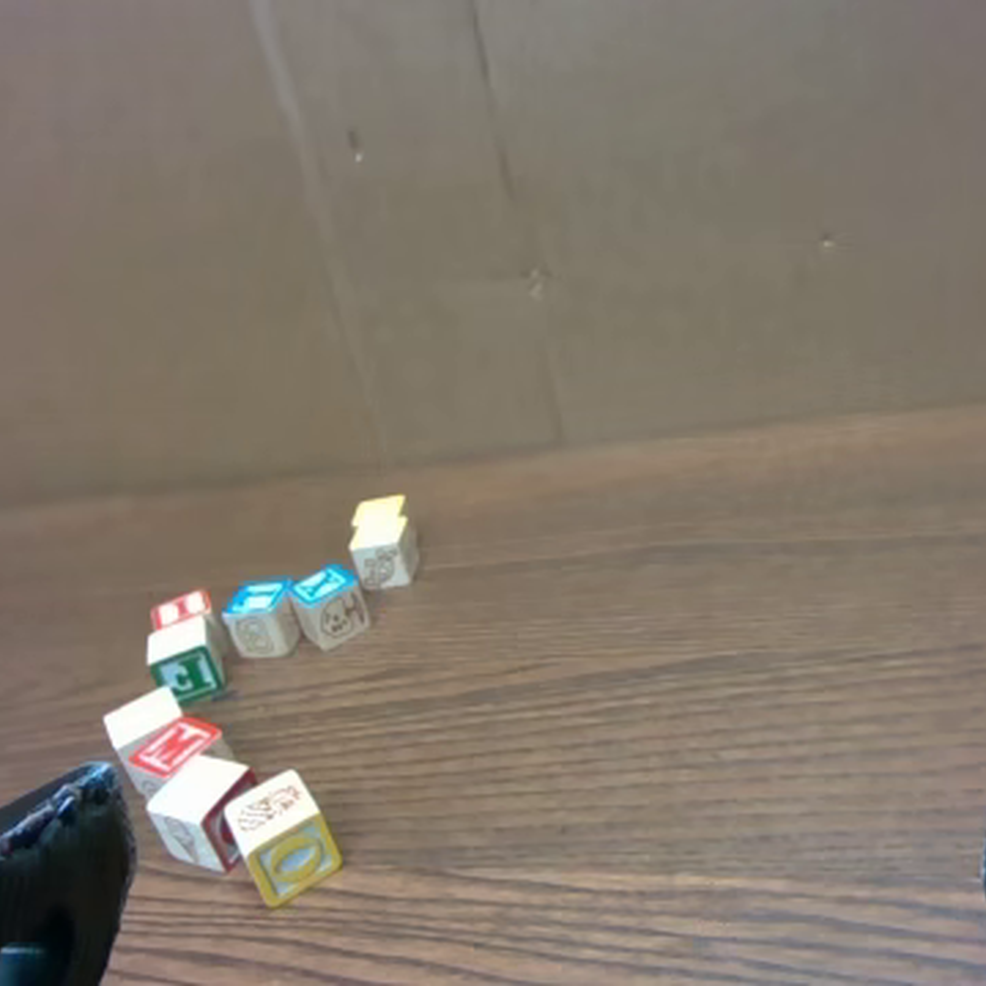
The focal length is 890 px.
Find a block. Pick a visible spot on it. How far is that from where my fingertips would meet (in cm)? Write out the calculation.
Where the fingertips would meet: at (552, 816), depth: about 9.5 cm
Block: at (277, 825), depth: about 32.2 cm
Forward = object depth - fingertip depth = 32.2 - 9.5 = 22.7 cm
Right of the fingertips: about -10.0 cm
Down from the fingertips: about 8.7 cm
Straight-line distance = sqrt(forward^2 + right^2 + down^2) = sqrt(22.7^2 + (-10.0)^2 + 8.7^2) = 26.3 cm
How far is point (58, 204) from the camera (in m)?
0.655
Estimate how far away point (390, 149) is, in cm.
58.1
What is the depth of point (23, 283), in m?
0.696
